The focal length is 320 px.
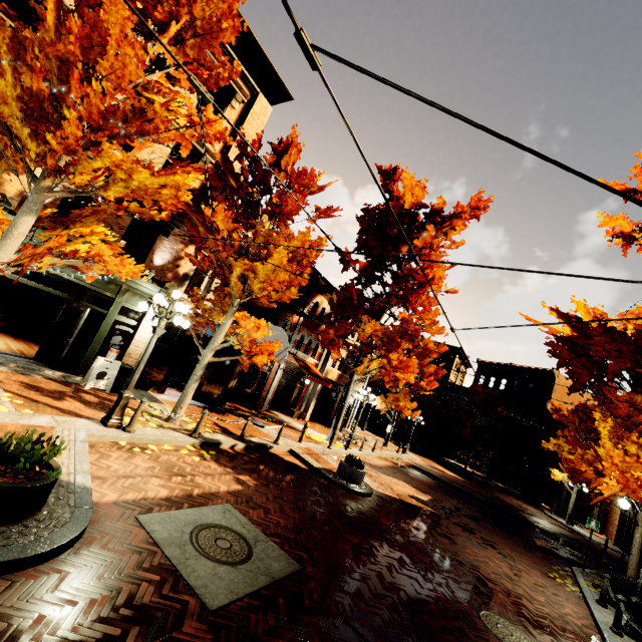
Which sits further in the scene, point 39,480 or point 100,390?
point 100,390

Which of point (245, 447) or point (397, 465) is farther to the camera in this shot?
point (397, 465)

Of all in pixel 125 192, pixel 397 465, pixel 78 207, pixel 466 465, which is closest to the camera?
pixel 125 192

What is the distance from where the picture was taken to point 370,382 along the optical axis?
153ft

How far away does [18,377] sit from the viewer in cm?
864

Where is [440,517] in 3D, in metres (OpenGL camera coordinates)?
(4.68, -7.65, -12.52)

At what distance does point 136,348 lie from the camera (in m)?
11.8

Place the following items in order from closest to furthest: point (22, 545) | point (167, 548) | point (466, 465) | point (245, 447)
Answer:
point (22, 545) → point (167, 548) → point (245, 447) → point (466, 465)

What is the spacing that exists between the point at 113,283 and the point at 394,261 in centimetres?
1328

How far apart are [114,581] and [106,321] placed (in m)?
9.14

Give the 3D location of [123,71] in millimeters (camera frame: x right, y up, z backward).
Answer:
(-3593, 4544, -5852)

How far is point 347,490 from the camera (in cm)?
1082

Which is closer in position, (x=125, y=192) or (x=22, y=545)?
(x=22, y=545)

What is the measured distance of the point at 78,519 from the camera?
430 cm

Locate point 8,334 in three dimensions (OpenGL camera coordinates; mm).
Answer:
(-12183, -528, -12516)

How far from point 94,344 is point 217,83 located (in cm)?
888

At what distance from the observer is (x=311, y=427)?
20812 millimetres

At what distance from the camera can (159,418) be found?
9.91 meters

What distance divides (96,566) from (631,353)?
8.47 m

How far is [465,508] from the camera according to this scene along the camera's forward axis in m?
16.2

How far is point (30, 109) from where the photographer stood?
5.46 m

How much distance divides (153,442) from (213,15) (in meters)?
10.4

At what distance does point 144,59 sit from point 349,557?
1019cm
